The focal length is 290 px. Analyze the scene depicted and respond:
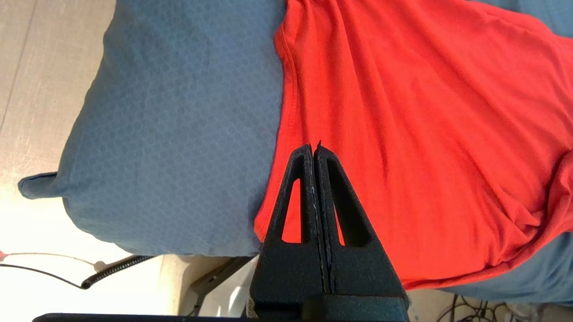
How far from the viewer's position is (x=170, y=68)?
229mm

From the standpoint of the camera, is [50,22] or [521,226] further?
[50,22]

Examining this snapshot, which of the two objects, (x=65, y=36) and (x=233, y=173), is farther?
(x=65, y=36)

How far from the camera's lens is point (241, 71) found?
0.803ft

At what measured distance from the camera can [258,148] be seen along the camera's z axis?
25.3cm

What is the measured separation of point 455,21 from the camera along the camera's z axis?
0.342m

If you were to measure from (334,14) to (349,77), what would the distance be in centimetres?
5.8

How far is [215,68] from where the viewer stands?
23.8 cm

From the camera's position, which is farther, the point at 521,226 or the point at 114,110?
the point at 521,226

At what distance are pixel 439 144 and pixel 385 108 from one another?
98mm

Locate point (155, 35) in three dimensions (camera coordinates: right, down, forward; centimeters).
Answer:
(-10.4, -10.5, 23.0)

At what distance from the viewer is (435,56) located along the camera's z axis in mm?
333

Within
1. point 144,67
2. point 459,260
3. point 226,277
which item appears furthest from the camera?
point 226,277

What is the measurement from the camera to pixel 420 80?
325mm

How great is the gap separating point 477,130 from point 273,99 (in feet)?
0.927

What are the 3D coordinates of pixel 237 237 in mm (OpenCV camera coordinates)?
(-45, 66, 269)

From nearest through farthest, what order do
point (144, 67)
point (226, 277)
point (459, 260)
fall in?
point (144, 67)
point (459, 260)
point (226, 277)

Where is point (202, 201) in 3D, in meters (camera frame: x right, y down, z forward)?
(-0.072, 0.030, 0.247)

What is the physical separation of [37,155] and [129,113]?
550 mm

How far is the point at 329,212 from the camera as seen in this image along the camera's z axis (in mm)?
93

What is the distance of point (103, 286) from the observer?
2.312ft

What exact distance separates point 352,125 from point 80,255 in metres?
0.719

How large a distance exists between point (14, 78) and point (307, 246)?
77.1cm
